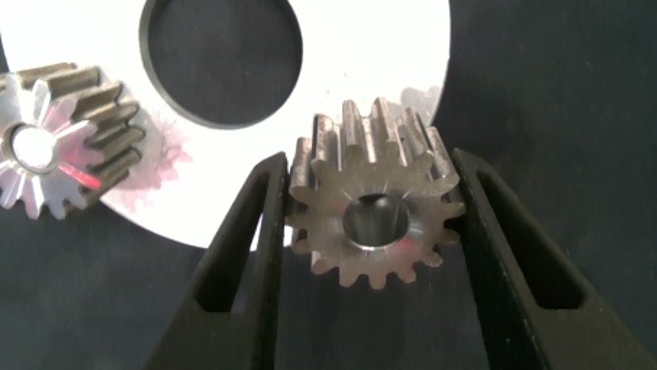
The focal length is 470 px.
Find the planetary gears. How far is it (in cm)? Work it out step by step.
Position in the image: (373, 212)
Endpoints: (370, 283), (384, 101)
Apparent size = √((384 - 370)² + (283 - 101)²) = 183 px
Actual size ≈ 4.6 cm
Distance from the camera = focal length × actual size / apparent size = 470 × 4.6 / 183 = 11.8 cm
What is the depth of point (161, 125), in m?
0.153
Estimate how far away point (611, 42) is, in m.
0.141
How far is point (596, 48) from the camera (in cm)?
14.2
